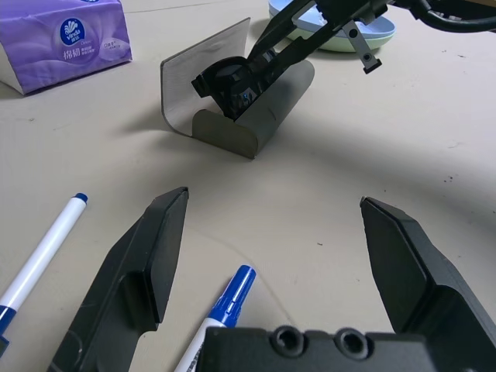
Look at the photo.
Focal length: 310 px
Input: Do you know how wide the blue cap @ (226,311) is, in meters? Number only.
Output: 0.010
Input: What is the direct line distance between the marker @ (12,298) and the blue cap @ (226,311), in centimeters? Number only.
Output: 9.8
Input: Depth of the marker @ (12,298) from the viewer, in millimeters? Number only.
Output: 138
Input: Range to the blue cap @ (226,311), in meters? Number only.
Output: 0.139
